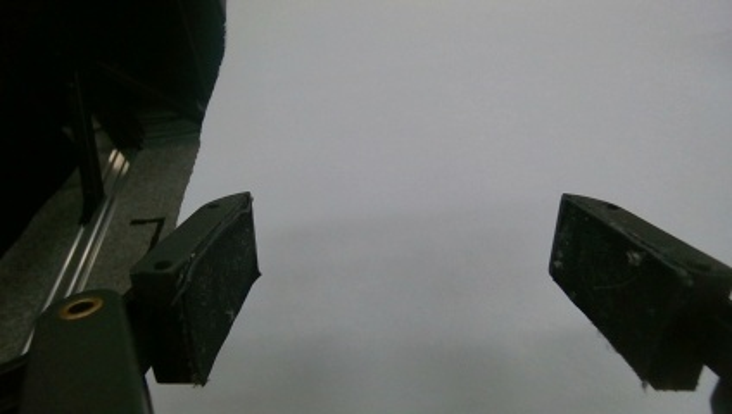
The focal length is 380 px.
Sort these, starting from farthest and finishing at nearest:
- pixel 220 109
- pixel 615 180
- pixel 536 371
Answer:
pixel 220 109 > pixel 615 180 > pixel 536 371

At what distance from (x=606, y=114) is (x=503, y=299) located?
148 millimetres

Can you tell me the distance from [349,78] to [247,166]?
0.347ft

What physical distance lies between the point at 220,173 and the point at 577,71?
250 millimetres

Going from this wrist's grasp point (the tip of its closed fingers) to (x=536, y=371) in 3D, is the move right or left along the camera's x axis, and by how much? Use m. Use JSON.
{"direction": "right", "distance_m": 0.055}

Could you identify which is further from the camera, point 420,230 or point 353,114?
point 353,114

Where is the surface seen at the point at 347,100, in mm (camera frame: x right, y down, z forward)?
(-13, -74, 260)

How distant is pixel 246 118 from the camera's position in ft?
0.84

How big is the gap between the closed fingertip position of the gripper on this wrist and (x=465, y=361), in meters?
0.07

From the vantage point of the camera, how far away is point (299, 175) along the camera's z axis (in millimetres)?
219

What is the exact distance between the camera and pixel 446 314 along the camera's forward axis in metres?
0.16

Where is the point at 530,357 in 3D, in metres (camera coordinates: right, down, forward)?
(0.064, 0.059, 0.145)

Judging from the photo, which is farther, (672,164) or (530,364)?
(672,164)

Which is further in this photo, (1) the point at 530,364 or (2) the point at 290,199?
(2) the point at 290,199

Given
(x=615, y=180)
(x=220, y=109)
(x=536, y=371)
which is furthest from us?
(x=220, y=109)

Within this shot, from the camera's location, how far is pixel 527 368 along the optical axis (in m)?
0.14

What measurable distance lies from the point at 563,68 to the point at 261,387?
27.5 cm

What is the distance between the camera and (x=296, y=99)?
0.27m

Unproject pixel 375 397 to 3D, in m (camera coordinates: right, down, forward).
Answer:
(0.003, 0.072, 0.142)

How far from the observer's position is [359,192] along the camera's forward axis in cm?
20.6

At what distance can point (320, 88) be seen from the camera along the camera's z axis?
0.894 feet

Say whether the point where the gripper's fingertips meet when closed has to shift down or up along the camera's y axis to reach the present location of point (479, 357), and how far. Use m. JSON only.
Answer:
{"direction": "down", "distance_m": 0.057}

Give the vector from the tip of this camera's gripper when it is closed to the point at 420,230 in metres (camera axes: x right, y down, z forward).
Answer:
(0.017, 0.010, 0.076)

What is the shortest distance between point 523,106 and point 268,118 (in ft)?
0.56

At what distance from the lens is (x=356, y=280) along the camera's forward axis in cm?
17.3

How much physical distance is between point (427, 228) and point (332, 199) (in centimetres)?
5.4

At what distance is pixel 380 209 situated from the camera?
19.8 cm
